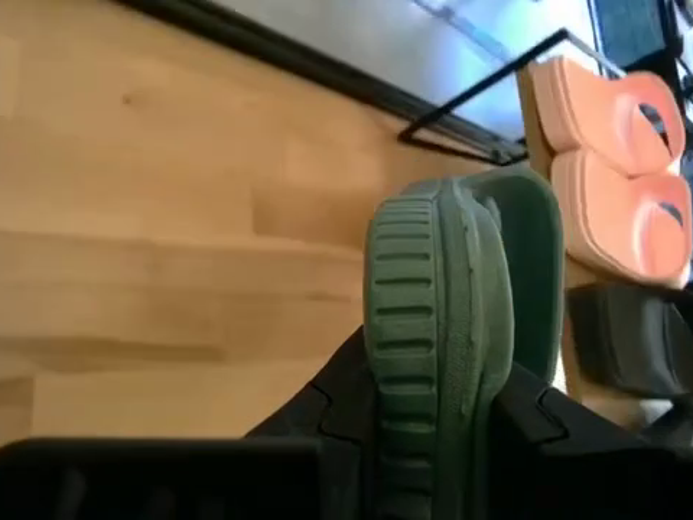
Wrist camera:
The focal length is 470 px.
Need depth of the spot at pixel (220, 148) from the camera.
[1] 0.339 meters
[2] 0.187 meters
[1] 0.339 meters
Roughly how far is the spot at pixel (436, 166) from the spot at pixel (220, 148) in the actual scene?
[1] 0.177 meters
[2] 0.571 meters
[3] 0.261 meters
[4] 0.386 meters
[3] 0.261 meters
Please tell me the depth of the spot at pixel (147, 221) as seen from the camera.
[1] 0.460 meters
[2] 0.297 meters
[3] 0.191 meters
[2] 0.297 meters
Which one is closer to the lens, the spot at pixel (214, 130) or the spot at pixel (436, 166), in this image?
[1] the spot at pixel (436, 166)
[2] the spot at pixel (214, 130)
[2] the spot at pixel (214, 130)
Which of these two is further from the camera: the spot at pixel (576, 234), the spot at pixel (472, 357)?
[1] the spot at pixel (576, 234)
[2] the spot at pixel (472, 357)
[1] the spot at pixel (576, 234)
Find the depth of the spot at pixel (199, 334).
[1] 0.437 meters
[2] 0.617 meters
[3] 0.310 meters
[3] 0.310 meters
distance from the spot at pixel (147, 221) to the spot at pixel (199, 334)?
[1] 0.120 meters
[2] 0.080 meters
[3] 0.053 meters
[2] 0.080 meters
